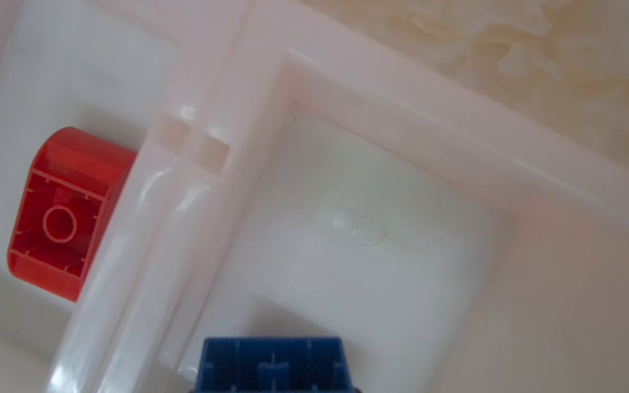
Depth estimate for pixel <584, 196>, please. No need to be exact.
9 centimeters
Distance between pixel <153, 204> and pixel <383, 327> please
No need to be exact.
12 centimeters
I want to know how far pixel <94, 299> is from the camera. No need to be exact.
9 centimeters
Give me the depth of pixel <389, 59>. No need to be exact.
8 centimeters
